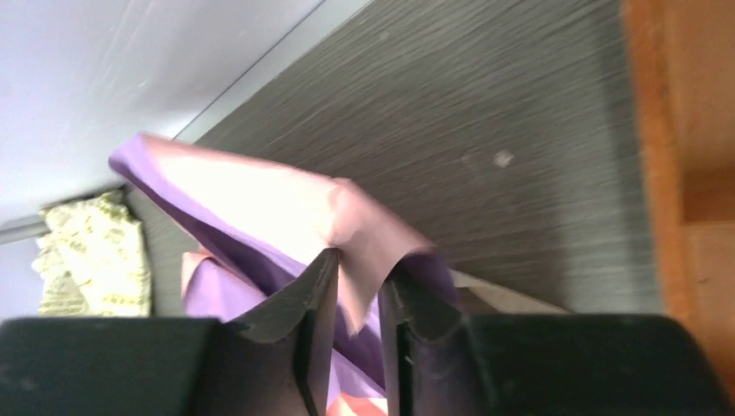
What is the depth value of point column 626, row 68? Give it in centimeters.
14.5 centimeters
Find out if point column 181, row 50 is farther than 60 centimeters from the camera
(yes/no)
no
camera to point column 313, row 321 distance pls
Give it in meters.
0.085 meters
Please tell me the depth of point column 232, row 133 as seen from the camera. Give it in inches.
13.3 inches
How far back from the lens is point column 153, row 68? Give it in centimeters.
25.9 centimeters
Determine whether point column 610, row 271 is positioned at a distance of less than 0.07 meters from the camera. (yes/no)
no
